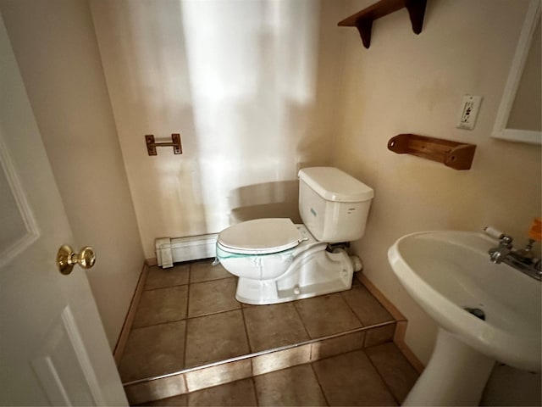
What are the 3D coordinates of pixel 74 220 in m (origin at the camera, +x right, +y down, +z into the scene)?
(-0.71, 0.06, 0.93)

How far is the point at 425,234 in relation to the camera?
89cm

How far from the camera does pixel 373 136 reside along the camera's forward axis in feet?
4.58

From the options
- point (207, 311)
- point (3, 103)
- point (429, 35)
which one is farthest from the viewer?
point (207, 311)

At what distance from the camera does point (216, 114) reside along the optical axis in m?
1.59

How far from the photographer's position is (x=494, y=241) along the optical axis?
2.68 ft

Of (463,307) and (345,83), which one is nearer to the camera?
(463,307)

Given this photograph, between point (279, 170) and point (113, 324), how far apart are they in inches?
51.1

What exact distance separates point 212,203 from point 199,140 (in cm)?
44

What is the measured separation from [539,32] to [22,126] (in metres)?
1.25

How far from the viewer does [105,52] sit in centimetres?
135

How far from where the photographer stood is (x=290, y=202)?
194cm

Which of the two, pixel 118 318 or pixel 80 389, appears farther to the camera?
pixel 118 318

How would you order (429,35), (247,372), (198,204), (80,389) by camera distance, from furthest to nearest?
(198,204) → (247,372) → (429,35) → (80,389)

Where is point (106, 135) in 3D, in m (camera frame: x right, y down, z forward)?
(-0.85, -0.35, 1.31)

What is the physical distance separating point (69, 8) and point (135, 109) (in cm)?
51

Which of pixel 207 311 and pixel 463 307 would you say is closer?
pixel 463 307

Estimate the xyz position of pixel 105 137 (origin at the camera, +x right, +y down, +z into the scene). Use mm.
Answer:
(-843, -334, 1299)

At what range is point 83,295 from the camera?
2.19 ft

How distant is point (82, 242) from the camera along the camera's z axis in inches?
38.0

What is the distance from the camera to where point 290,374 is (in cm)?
125

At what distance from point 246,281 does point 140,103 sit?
47.9 inches

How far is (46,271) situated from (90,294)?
222 millimetres
